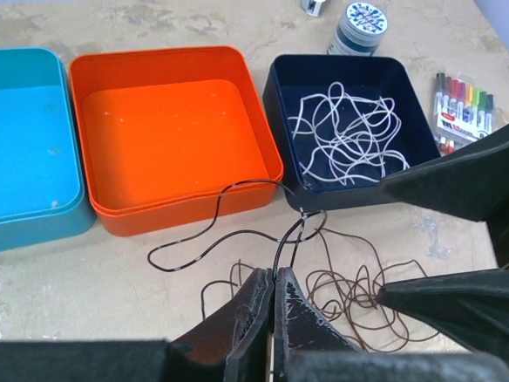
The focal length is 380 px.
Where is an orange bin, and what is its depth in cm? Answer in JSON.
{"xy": [177, 139], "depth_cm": 43.0}
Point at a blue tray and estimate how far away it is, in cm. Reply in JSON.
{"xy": [3, 194], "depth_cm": 35.9}
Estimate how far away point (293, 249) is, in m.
0.41
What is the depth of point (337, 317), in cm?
39.3
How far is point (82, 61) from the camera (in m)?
0.38
